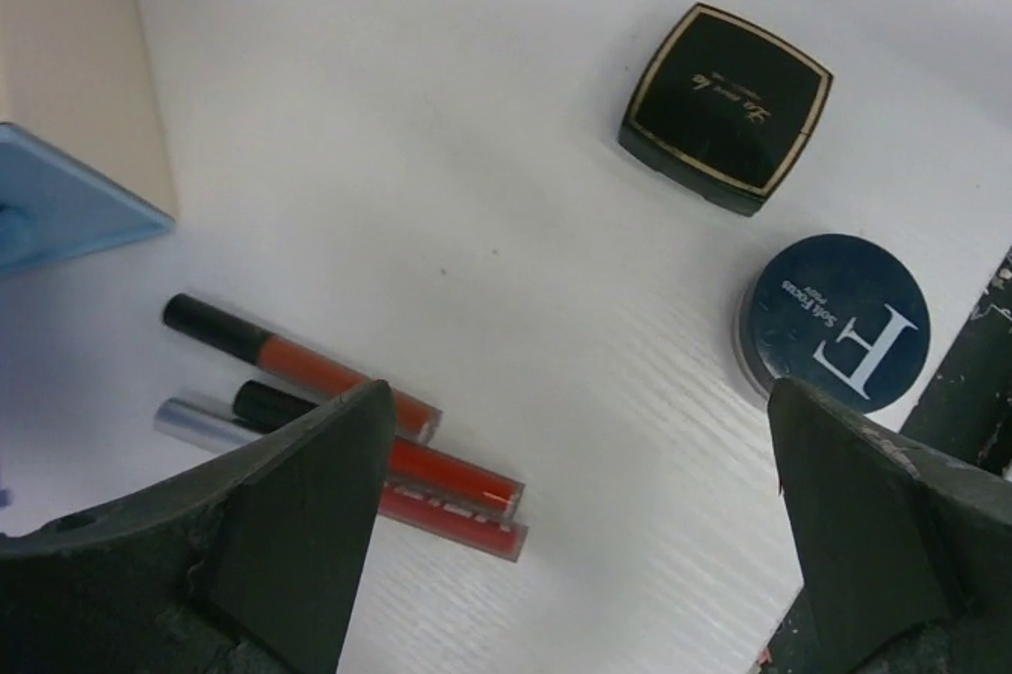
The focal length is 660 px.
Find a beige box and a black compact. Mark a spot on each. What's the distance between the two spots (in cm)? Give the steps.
Beige box: at (41, 50), depth: about 19.0 cm
Black compact: at (733, 90), depth: about 24.6 cm
Difference across the image: about 21.5 cm
Depth difference = 24.6 - 19.0 = 5.6 cm
Total distance = sqrt(difference across the image^2 + depth difference^2) = sqrt(21.5^2 + 5.6^2) = 22.2 cm
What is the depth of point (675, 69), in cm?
24.7
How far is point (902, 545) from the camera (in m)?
0.087
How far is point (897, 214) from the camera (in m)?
0.260
